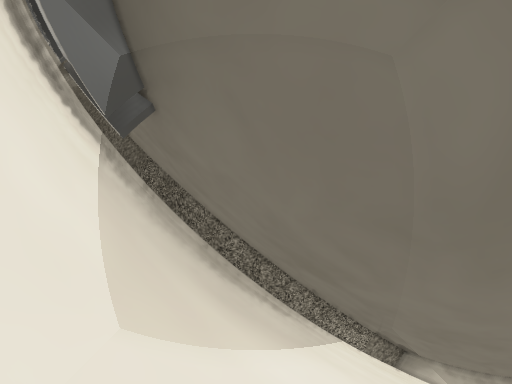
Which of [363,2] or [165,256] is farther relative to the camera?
[165,256]

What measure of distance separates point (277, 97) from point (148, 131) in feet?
3.61

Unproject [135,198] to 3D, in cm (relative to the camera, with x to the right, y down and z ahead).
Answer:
(-24.9, 1.3, 36.5)

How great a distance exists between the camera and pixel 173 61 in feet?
1.14

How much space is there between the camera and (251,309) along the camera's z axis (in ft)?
0.93

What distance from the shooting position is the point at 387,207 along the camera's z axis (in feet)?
0.91

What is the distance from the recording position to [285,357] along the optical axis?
14.1 centimetres

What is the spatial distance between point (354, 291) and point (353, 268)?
0.32 m

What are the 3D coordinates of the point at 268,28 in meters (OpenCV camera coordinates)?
(0.015, -0.190, 0.180)

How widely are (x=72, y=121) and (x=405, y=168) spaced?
622 mm

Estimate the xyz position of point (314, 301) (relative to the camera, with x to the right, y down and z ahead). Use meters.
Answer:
(0.565, 1.058, 1.693)

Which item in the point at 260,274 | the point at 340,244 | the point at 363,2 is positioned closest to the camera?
the point at 363,2

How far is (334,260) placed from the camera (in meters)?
0.63

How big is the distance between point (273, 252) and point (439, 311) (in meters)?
1.06

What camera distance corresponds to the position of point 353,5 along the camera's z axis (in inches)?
4.18

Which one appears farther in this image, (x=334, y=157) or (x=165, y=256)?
(x=334, y=157)

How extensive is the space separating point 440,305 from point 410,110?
22.85 inches

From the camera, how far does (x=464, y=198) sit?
0.15 meters

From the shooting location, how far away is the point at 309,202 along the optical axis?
0.45 metres

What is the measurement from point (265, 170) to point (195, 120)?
243 mm

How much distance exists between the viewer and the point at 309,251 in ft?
2.45

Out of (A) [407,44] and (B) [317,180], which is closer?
(A) [407,44]

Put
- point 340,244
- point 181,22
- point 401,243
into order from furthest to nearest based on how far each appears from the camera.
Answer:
point 340,244
point 401,243
point 181,22
